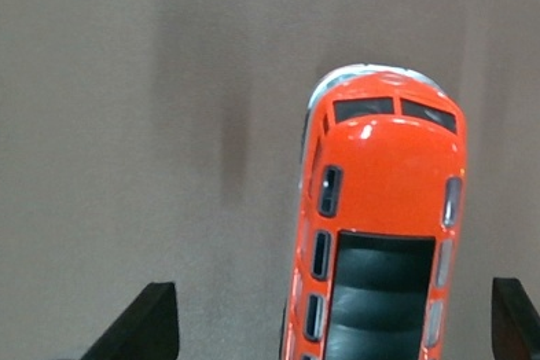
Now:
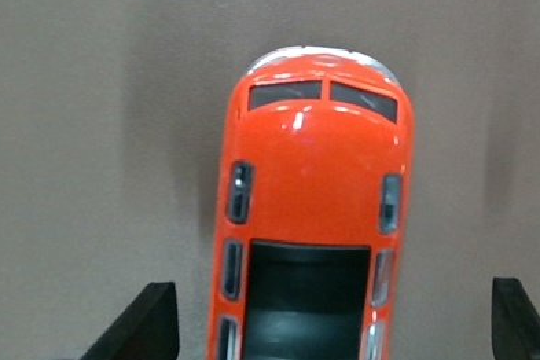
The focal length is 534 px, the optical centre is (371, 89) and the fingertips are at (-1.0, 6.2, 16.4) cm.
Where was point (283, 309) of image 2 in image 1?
[361, 288]
